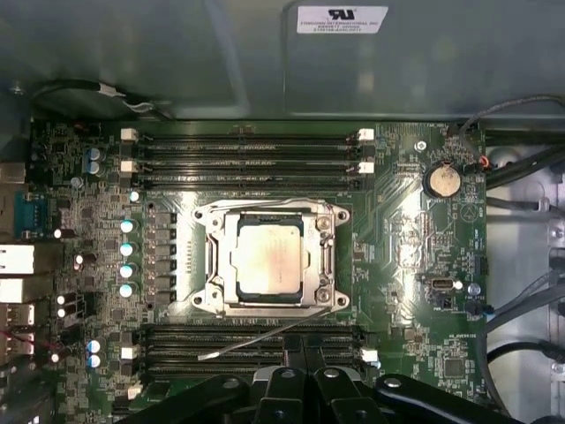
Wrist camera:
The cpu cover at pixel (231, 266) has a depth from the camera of 22.3 cm.
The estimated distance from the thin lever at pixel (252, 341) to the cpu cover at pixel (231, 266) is 4.9 cm.
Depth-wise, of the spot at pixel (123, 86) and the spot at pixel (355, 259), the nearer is the spot at pixel (123, 86).
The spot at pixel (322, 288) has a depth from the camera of 22.4 cm.
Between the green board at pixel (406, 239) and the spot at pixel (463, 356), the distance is 8.5 cm.
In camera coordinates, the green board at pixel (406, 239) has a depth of 23.0 cm.
